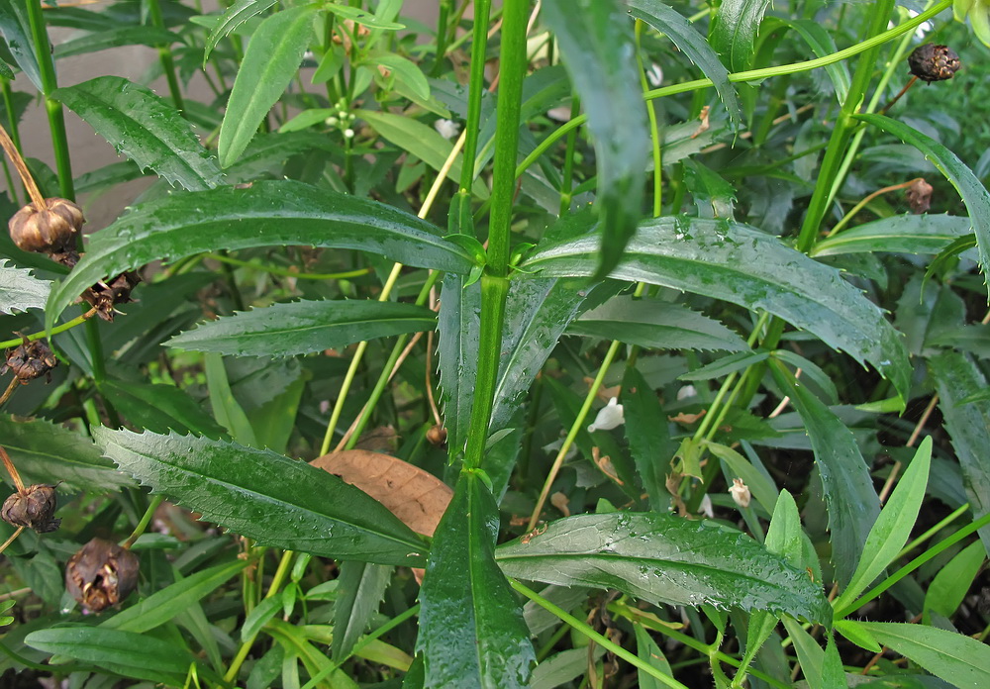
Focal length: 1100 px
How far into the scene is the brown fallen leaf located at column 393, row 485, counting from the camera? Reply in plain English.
0.309 meters.
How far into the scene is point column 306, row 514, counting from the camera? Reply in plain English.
0.262 meters.
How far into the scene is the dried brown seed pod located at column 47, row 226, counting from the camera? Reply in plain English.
0.265 meters.
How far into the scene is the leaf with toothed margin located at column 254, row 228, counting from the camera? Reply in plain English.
0.221 meters.
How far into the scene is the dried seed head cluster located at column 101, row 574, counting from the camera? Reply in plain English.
0.299 meters.
